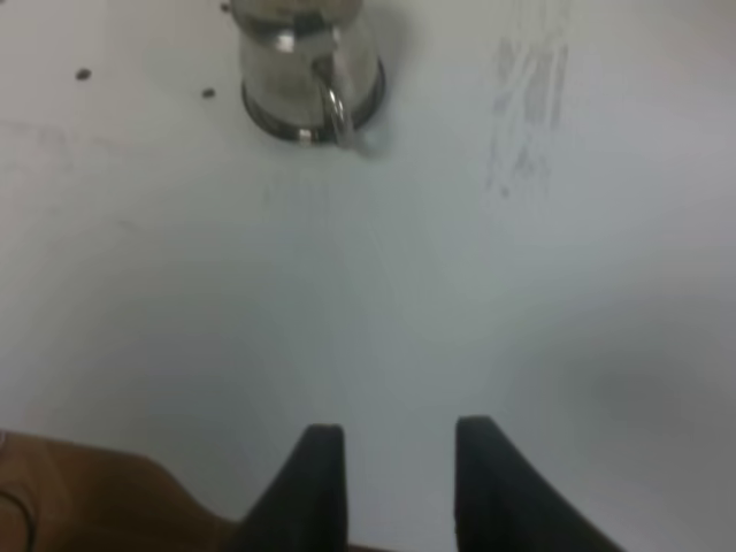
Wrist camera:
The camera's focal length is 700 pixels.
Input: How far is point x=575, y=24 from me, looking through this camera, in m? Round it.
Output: approximately 0.48 m
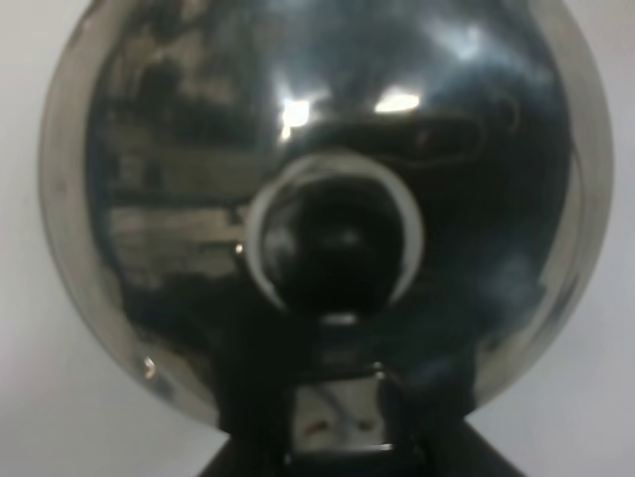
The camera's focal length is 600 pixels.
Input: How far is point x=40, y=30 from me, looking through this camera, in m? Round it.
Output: approximately 0.17 m
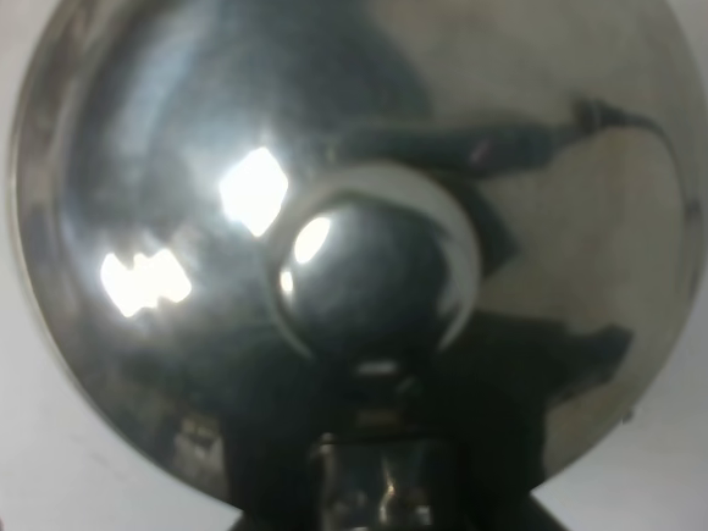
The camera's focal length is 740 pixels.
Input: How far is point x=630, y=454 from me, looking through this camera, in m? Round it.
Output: approximately 0.22 m
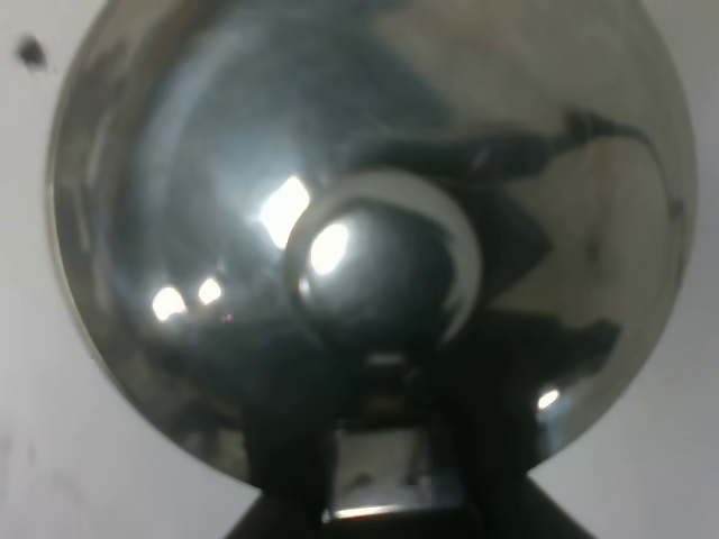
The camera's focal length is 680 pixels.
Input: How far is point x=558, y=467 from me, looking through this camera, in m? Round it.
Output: approximately 0.30 m
